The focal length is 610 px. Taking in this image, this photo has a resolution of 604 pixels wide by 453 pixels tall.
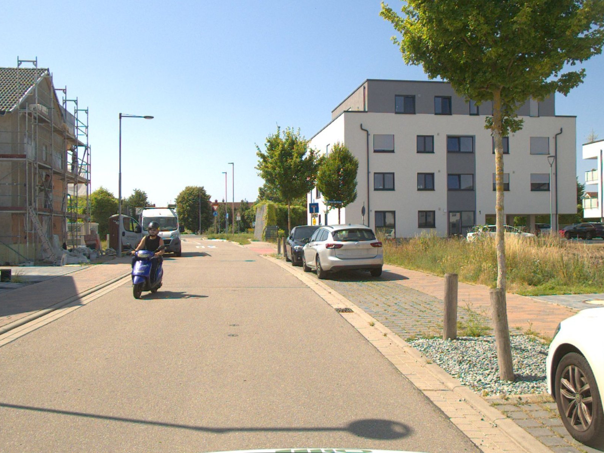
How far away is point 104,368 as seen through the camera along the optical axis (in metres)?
6.58

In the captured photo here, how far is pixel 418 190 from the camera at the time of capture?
48231 mm

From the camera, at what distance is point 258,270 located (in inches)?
848

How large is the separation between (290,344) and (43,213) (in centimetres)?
2167

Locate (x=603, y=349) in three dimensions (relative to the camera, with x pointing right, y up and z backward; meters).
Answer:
(2.03, -0.79, -4.15)

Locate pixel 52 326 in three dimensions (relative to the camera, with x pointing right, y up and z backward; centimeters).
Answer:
(-385, -147, -933)

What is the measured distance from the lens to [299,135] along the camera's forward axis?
3044cm

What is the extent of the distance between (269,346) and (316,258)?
10.3m

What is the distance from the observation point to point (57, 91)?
3025 cm

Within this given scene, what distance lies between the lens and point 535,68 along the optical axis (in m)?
6.79

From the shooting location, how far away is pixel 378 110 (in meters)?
47.7

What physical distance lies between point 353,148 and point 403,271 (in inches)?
1151

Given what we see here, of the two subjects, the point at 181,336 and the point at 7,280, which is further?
the point at 7,280

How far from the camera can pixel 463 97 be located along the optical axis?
7.72m

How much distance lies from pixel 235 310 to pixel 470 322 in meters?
4.52

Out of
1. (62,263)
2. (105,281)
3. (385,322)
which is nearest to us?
(385,322)

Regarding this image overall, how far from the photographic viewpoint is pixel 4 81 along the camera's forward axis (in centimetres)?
2785

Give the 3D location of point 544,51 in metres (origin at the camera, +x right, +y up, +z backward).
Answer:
(2.71, 1.87, -6.87)

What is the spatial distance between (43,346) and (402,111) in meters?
43.1

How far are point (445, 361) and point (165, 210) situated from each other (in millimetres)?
26912

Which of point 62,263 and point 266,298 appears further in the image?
point 62,263

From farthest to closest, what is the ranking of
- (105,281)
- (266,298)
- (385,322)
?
(105,281), (266,298), (385,322)

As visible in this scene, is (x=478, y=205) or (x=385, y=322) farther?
(x=478, y=205)
